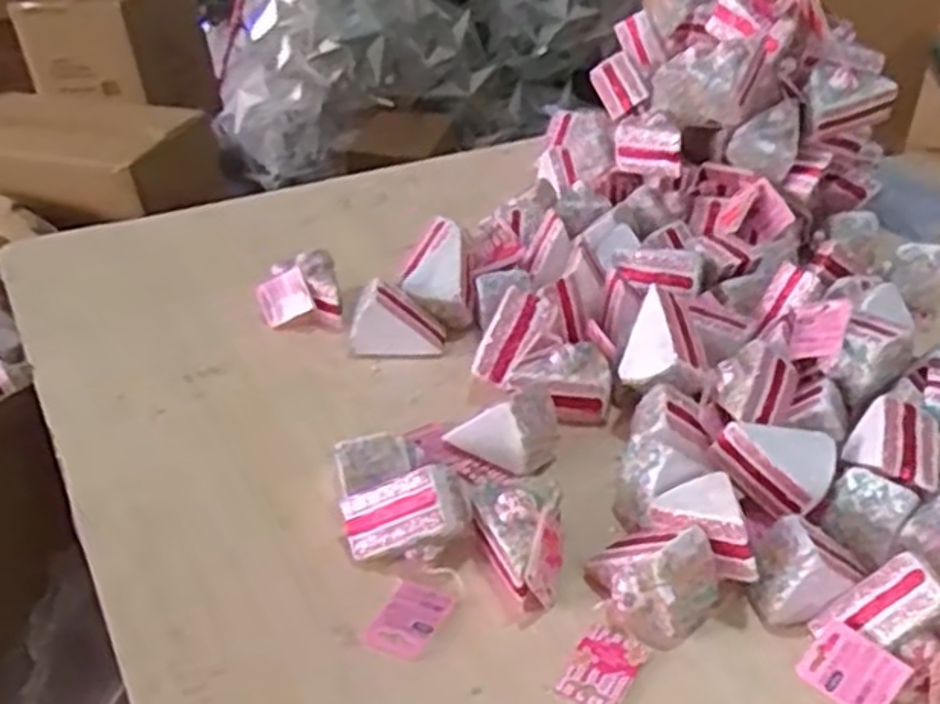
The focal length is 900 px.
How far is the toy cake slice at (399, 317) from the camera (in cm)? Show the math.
Edges: (348, 332), (445, 332)
Real size ≈ 9.9 cm
Apparent size = 445 − 348 = 97 px
Distance = focal length × real size / apparent size = 900 × 9.9 / 97 = 91.9 cm
